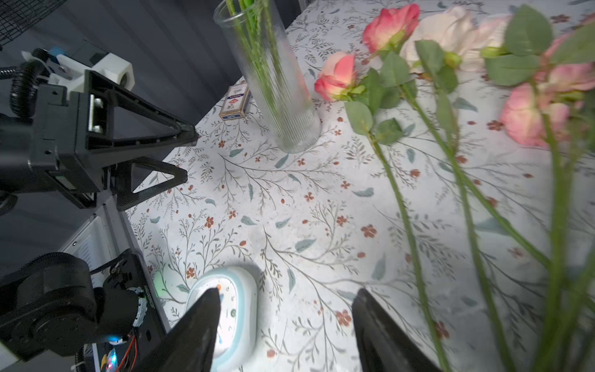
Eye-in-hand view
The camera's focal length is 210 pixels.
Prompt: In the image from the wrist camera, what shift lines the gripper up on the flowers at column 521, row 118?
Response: Right 25.9 centimetres, up 4.2 centimetres.

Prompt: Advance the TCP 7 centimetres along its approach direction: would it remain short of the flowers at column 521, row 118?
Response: Yes.

